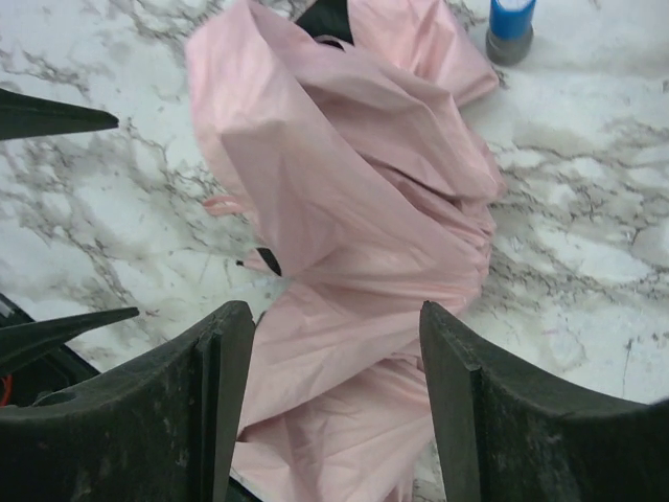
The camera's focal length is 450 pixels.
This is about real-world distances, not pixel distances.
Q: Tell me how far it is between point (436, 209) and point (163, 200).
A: 10.6 inches
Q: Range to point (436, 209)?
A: 10.0 inches
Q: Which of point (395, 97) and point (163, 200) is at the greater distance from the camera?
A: point (163, 200)
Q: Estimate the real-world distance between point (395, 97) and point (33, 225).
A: 16.6 inches
